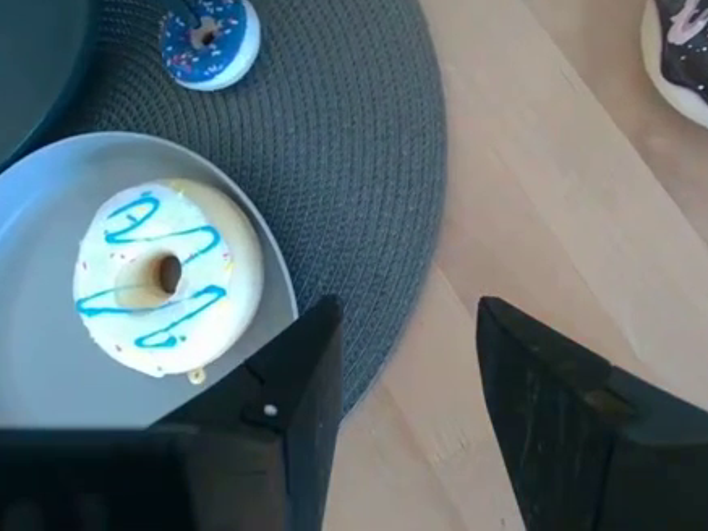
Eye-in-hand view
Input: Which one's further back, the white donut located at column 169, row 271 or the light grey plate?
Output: the light grey plate
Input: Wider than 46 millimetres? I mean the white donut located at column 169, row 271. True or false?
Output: true
